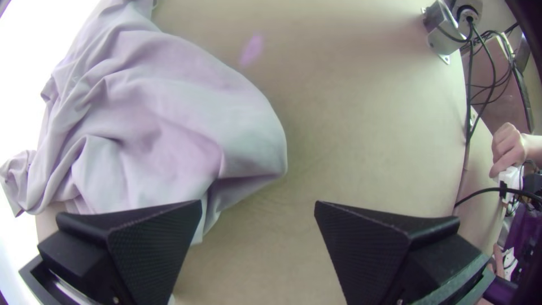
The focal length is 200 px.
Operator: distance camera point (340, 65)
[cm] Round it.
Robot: Approximately 18 cm.
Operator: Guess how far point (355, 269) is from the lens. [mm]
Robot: Approximately 66 mm.
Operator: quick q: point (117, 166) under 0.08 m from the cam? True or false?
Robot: False.
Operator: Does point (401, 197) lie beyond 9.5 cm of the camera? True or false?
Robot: True.
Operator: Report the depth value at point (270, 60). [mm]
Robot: Approximately 184 mm.
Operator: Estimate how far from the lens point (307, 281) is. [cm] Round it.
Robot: Approximately 17 cm.
